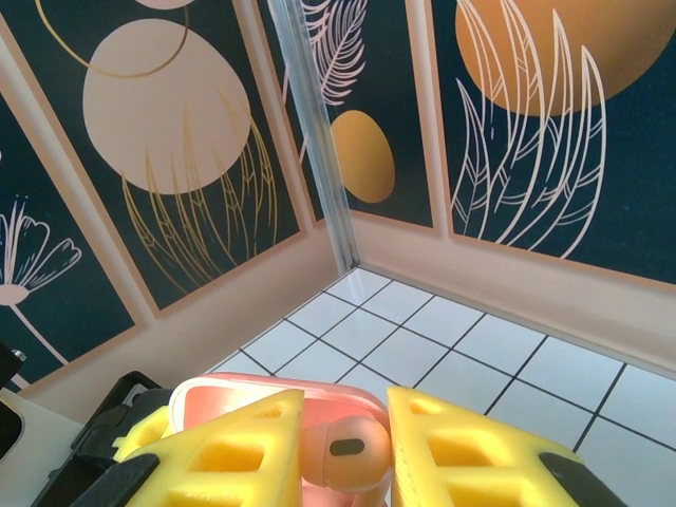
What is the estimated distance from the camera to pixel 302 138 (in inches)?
31.78

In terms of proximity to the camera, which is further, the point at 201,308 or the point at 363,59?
the point at 201,308

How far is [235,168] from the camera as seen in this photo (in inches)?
28.77

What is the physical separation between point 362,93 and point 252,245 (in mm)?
336

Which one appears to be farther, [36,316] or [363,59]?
[363,59]

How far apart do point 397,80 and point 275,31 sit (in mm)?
248

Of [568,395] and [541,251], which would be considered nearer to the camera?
[568,395]

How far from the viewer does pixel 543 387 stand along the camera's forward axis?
0.534 m

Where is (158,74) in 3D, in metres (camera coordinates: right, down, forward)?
(-0.266, -0.273, 0.616)

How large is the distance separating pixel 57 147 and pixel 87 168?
0.141 feet

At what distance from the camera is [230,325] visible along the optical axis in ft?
2.611

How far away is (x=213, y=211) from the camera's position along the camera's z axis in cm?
72.5

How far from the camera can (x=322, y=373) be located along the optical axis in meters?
0.646

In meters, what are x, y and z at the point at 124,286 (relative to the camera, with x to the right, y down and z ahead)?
(-0.336, 0.045, 0.653)

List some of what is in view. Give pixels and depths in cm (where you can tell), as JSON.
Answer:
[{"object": "pink charging case", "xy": [254, 399]}, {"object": "earbud", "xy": [343, 449], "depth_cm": 8.2}]

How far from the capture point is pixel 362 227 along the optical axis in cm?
87.9

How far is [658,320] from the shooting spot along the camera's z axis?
20.19 inches

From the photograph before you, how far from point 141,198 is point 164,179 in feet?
0.153
